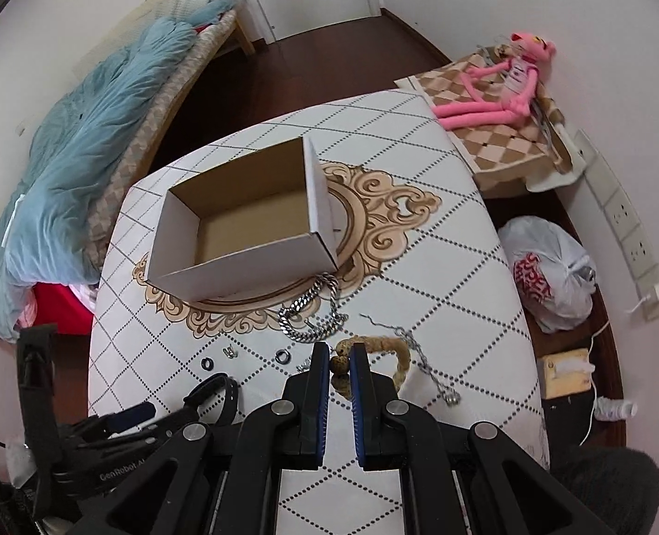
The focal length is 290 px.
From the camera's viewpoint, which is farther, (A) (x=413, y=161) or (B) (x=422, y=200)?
(A) (x=413, y=161)

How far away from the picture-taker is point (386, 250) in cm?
26.6

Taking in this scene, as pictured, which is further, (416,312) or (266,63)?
(266,63)

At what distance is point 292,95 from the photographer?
1.245 metres

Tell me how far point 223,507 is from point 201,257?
321 mm

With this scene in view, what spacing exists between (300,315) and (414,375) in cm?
11.5

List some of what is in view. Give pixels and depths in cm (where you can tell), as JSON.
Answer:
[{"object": "blue duvet", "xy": [85, 148]}, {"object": "pink plush toy", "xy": [518, 79], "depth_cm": 46.7}, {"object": "white plastic bag", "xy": [550, 274], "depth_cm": 44.0}, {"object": "thick silver chain", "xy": [313, 316]}, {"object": "wooden bead bracelet", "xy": [387, 346]}]

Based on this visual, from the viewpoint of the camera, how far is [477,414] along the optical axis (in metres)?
0.185

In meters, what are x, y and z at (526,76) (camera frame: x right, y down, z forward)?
(0.459, -0.461, 0.444)

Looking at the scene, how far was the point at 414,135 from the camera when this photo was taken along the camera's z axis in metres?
0.320

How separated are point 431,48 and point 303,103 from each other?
2.494 ft

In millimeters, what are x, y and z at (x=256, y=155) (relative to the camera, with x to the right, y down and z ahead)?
(-76, -117, 275)

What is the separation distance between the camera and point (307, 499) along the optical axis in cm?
18.7

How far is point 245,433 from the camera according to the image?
2.41 inches

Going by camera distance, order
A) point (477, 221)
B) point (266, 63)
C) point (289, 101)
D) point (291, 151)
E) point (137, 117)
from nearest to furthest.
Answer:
point (477, 221)
point (291, 151)
point (137, 117)
point (289, 101)
point (266, 63)

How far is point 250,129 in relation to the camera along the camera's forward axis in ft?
1.368

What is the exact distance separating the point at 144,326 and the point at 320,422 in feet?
1.109

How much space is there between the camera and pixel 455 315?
22.4 cm
